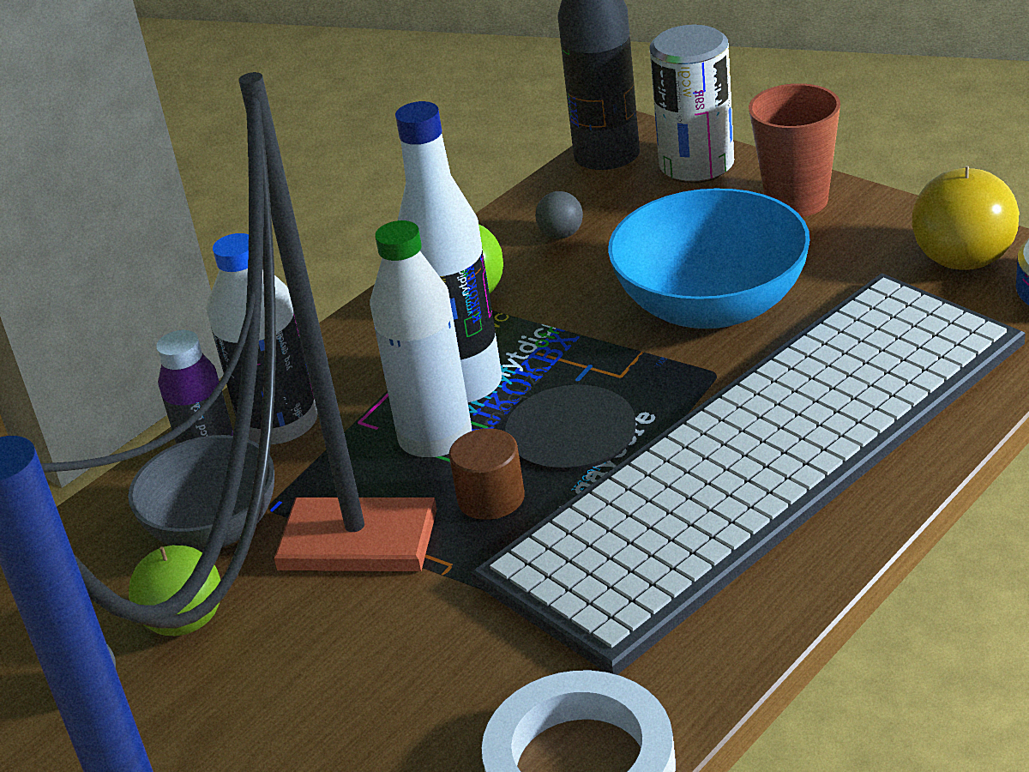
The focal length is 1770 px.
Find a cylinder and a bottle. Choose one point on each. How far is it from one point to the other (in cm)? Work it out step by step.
Cylinder: pixel (487, 473), depth ≈ 119.6 cm
Bottle: pixel (290, 357), depth ≈ 128.6 cm
Offset across the image ≈ 16.5 cm
Depth offset = 128.6 − 119.6 = 9.0 cm
Distance = √(offset across the image² + depth offset²) = √(16.5² + 9.0²) = 18.8 cm
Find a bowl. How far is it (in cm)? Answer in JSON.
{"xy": [709, 256], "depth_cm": 142.9}
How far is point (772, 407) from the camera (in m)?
1.26
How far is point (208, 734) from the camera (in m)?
1.09
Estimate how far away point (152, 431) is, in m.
2.91
